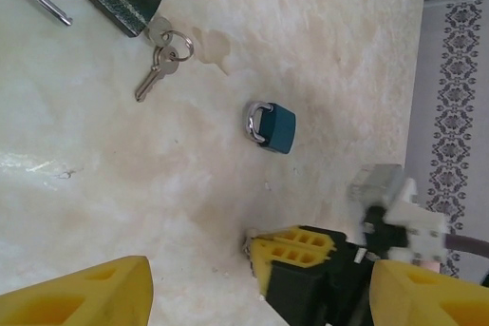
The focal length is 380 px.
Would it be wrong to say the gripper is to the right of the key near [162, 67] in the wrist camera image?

no

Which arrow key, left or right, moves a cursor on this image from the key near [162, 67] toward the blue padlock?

right

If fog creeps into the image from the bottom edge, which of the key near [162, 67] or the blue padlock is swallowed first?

the blue padlock

